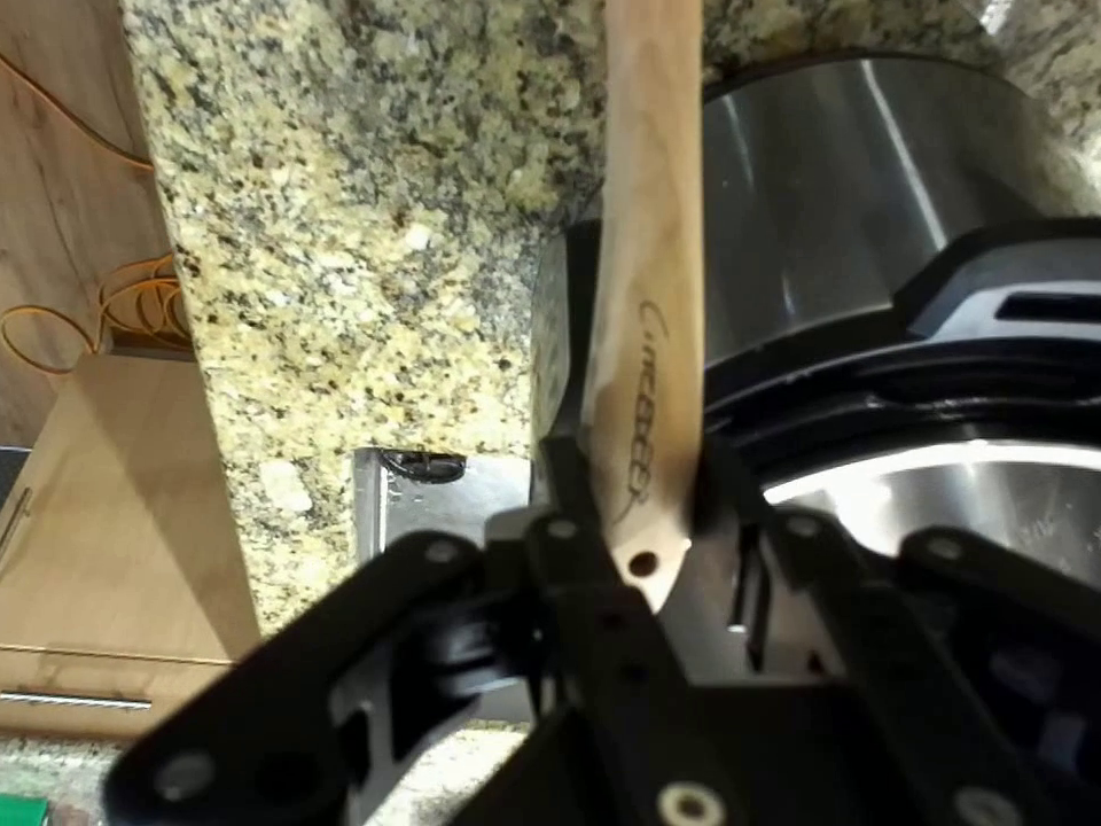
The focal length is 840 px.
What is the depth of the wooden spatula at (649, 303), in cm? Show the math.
Actual size ≈ 2.0 cm
Endpoints: (596, 302), (702, 305)
Size in pixels = √((702 − 596)² + (305 − 302)²) = 106 px
Distance from the camera = focal length × actual size ÷ size in pixels = 840 × 2.0 ÷ 106 = 15.8 cm
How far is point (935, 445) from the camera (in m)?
0.226
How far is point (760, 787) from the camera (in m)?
0.081
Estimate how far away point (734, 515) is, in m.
0.140
